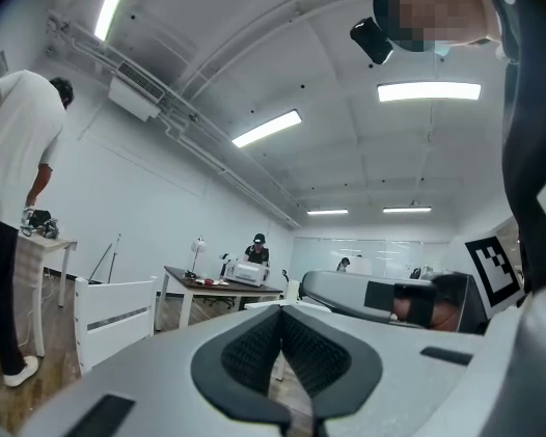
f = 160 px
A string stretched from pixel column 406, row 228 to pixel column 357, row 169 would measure 2.50 m.
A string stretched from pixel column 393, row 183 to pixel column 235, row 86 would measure 4.43 m.
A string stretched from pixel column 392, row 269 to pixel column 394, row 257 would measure 0.35 m.
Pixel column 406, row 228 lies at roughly 3.90 m from the camera.
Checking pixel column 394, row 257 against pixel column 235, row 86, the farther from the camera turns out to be pixel column 394, row 257.
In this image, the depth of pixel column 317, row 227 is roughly 5.59 m.
